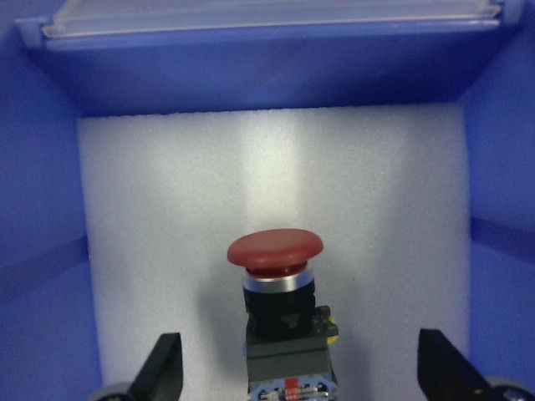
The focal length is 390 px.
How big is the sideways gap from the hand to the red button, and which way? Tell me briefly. 1.1 centimeters to the left or so.
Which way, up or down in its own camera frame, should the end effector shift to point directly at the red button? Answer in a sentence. Go up.
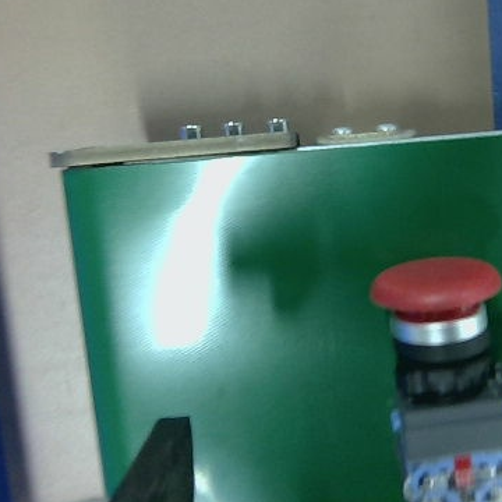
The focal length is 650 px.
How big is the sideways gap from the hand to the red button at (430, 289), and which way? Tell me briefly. 1.4 centimeters to the right or so.
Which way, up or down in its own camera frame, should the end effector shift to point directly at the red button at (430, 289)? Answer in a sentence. Go up.
